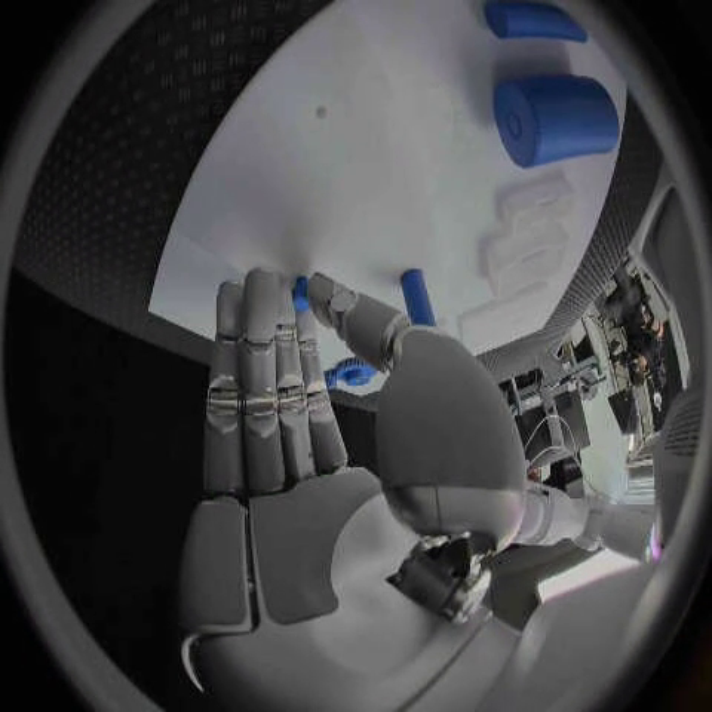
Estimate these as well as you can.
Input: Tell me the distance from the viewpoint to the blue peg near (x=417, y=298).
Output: Depth: 12.2cm.
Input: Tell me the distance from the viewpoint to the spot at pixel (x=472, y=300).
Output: Depth: 18.0cm.
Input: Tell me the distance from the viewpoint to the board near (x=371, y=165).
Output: Depth: 8.1cm.
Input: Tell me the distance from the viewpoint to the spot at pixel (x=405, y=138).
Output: Depth: 7.0cm.
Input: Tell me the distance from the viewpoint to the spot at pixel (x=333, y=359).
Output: Depth: 26.0cm.
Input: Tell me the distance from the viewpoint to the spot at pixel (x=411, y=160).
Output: Depth: 7.9cm.
